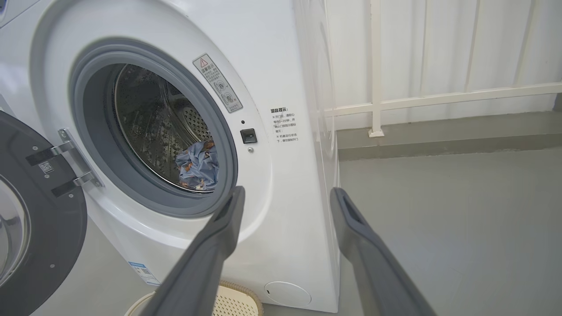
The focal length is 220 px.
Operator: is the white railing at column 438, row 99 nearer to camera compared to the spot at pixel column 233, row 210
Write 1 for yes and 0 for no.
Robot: 0
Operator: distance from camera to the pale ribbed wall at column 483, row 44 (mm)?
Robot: It's about 793 millimeters away.
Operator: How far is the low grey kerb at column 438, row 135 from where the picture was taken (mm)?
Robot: 926 millimeters.
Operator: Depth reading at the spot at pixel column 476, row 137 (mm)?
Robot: It's 859 millimeters away.
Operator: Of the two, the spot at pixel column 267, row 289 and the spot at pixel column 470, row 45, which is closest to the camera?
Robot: I'd say the spot at pixel column 267, row 289.
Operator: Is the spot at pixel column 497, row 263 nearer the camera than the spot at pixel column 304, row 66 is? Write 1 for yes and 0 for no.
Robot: 0
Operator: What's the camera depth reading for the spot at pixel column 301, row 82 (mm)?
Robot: It's roughly 242 millimeters from the lens.
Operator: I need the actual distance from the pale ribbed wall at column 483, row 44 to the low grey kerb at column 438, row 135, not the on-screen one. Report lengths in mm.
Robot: About 381 millimeters apart.
